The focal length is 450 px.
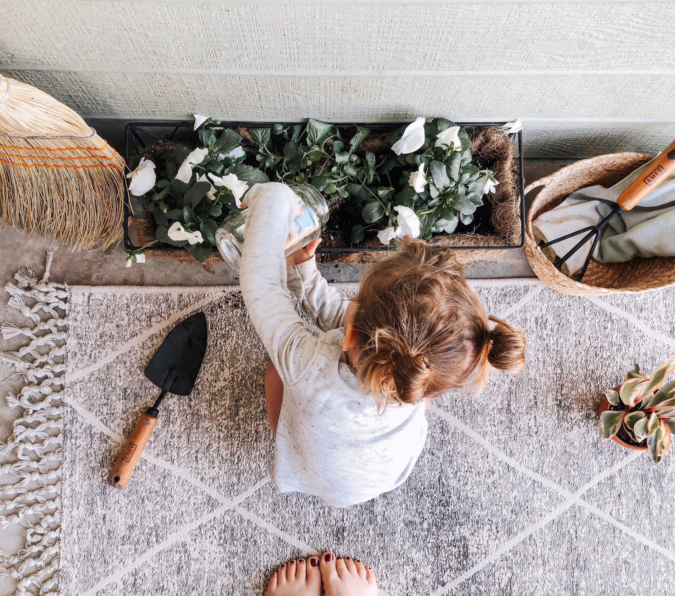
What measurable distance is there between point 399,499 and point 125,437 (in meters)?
0.71

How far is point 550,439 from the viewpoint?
117 centimetres

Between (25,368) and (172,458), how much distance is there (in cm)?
43

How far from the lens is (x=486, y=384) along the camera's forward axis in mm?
1129

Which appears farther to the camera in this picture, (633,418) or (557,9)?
(633,418)

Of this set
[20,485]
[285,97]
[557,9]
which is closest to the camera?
[557,9]

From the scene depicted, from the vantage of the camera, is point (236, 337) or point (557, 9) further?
point (236, 337)

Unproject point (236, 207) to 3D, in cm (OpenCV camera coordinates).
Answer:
(-20, -18, 89)

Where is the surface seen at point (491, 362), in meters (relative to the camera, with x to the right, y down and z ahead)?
(0.22, 0.09, 0.65)

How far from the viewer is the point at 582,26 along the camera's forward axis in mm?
733

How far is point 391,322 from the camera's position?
0.63m

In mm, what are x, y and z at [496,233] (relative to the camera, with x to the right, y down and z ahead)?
(364, -147, 1031)

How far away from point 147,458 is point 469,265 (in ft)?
3.14

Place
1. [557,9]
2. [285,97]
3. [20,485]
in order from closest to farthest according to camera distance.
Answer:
[557,9] → [285,97] → [20,485]

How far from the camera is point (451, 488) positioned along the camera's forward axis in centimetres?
115

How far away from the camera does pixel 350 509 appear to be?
1.13m

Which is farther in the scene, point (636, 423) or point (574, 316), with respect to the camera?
point (574, 316)

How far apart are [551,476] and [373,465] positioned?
60 cm

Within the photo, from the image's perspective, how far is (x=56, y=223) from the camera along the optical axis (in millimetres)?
1053

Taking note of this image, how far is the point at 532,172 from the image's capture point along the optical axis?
48.6 inches

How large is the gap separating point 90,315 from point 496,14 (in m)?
1.09

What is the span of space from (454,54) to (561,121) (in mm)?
370

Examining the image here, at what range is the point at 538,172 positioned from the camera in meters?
1.23
